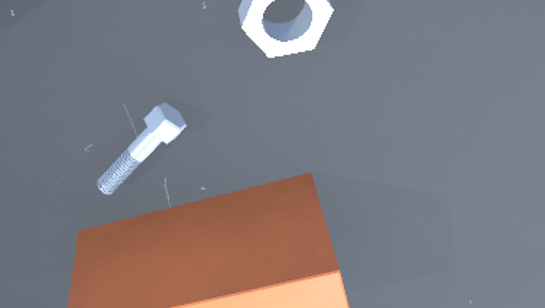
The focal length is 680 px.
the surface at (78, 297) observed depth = 0.251 m
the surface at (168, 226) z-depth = 0.271 m
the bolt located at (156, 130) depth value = 0.241 m
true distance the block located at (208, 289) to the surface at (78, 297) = 0.052 m
